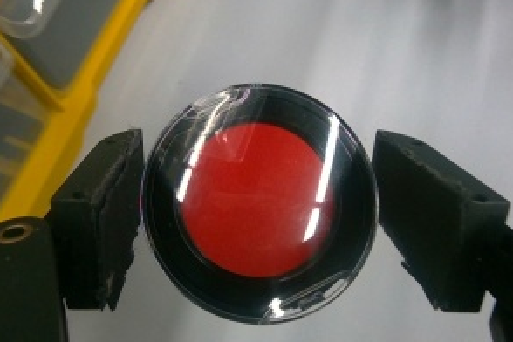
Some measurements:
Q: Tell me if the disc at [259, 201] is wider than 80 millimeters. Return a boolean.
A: false
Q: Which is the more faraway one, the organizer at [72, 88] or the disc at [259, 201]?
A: organizer
